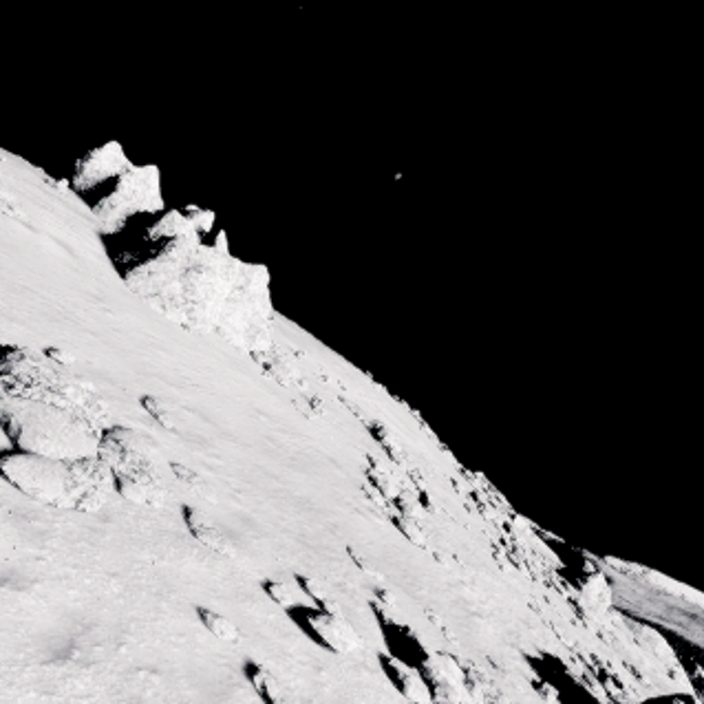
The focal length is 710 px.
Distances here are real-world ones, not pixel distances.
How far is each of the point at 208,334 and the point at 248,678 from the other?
1496cm

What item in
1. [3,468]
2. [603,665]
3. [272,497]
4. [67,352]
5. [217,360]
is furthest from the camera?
[603,665]

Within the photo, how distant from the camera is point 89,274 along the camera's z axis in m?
20.3

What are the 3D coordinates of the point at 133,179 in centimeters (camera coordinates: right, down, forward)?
(-850, -667, 2708)

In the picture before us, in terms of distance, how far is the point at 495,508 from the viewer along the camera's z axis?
47258 millimetres

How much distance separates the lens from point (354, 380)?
1537 inches

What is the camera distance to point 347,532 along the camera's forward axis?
18.0m

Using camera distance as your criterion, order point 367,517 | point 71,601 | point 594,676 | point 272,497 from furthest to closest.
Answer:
point 594,676 > point 367,517 > point 272,497 > point 71,601

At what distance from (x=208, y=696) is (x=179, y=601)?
163cm

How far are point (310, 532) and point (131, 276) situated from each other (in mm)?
10561

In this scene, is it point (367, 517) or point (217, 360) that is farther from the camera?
point (217, 360)

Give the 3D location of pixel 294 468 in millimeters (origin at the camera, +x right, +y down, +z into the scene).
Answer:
(-1564, 3130, 18990)

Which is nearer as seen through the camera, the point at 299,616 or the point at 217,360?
the point at 299,616

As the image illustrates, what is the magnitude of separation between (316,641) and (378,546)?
21.7 ft

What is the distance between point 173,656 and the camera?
938cm

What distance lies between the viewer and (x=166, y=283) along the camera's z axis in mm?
22159

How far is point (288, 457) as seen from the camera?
19.3m

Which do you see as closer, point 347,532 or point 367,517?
point 347,532

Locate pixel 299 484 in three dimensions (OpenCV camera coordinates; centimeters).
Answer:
(-139, 341, 1827)

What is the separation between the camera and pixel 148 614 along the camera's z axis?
31.9ft

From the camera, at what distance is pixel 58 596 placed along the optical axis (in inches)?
347

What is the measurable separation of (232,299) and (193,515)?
14.2m

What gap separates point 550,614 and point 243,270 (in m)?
18.3
